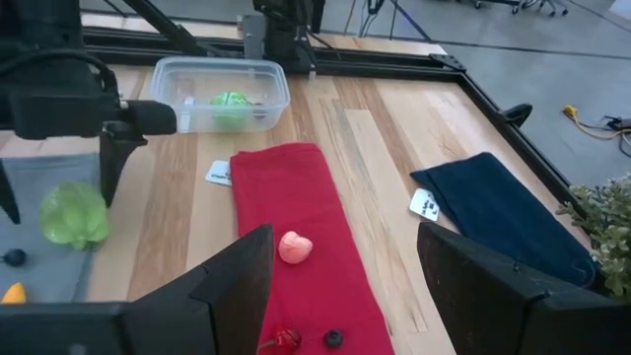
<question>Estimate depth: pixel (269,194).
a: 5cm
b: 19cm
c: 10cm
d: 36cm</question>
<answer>d: 36cm</answer>
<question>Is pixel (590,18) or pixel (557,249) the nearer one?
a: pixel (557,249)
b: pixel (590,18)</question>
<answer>a: pixel (557,249)</answer>
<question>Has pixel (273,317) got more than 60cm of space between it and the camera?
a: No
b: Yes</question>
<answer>a: No</answer>
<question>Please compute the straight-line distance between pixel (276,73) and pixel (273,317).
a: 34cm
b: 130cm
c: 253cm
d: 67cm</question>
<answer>a: 34cm</answer>
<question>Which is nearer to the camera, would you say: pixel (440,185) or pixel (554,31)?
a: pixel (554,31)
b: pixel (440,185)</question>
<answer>b: pixel (440,185)</answer>
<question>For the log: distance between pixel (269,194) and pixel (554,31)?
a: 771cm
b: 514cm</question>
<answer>b: 514cm</answer>
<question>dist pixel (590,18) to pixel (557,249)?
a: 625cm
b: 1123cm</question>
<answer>a: 625cm</answer>
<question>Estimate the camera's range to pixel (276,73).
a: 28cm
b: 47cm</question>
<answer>b: 47cm</answer>
